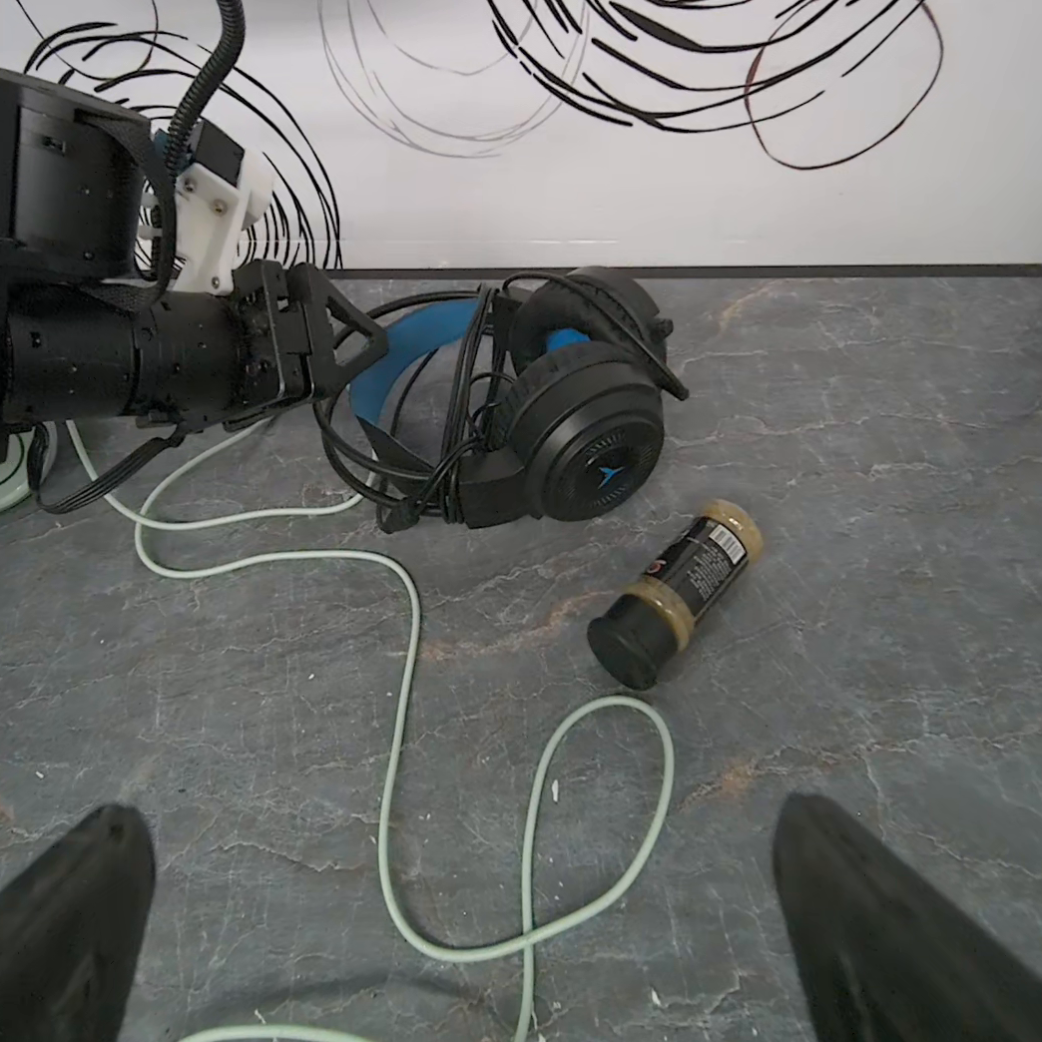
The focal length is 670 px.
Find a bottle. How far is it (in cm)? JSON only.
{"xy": [638, 634], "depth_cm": 32.7}
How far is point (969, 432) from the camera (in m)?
0.421
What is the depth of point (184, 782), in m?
0.348
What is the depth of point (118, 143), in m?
0.245
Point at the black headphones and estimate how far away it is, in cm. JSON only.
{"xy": [558, 442], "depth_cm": 35.7}
